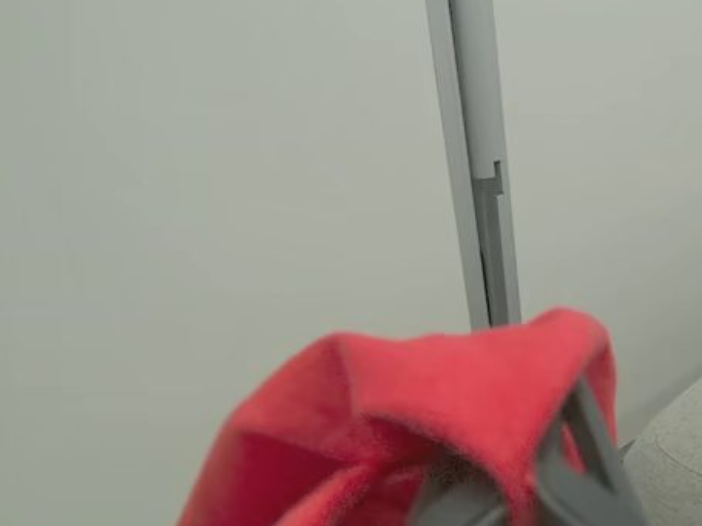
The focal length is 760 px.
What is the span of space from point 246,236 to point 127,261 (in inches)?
3.48

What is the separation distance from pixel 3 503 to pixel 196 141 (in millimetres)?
284

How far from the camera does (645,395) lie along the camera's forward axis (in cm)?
96.2

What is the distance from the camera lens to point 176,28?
0.580 meters

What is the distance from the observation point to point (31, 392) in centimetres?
56.7

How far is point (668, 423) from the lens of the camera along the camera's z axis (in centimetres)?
54.6

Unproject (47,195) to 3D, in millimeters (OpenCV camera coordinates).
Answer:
(-191, -43, 554)

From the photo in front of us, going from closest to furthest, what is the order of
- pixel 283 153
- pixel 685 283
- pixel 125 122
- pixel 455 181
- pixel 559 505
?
pixel 559 505 → pixel 125 122 → pixel 283 153 → pixel 455 181 → pixel 685 283

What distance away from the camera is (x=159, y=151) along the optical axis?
0.587 meters

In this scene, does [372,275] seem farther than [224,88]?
Yes

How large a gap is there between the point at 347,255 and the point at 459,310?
14.4 cm

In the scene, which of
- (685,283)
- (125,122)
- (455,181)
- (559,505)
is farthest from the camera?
(685,283)

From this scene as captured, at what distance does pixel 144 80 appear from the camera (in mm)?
575

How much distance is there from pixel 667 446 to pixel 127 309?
408 mm

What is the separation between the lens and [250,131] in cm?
61.9

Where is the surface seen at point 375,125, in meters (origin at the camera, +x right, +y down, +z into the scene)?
(0.024, -0.118, 0.675)

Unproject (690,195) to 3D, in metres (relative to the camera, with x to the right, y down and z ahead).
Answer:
(0.441, -0.094, 0.930)

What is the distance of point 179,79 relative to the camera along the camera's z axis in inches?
23.06

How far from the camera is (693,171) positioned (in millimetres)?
925

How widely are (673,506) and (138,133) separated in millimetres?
457

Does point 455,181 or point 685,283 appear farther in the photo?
point 685,283

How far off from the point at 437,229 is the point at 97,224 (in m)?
0.295

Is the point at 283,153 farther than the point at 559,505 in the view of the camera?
Yes
